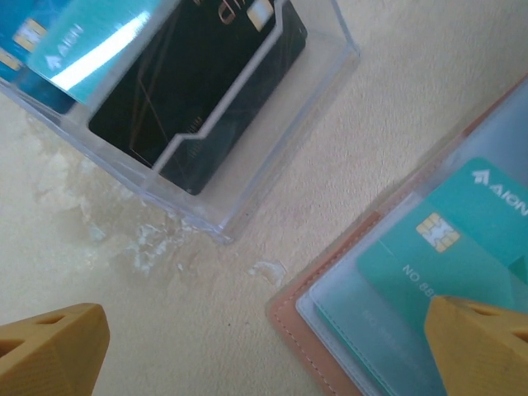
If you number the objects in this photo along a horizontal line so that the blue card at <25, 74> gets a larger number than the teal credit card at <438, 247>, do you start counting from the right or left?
right
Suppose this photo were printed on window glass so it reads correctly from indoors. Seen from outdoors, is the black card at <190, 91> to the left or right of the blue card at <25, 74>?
left
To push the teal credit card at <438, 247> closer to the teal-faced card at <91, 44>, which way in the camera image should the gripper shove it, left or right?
left
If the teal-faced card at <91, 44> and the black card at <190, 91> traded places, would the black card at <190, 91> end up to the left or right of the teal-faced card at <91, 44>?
left
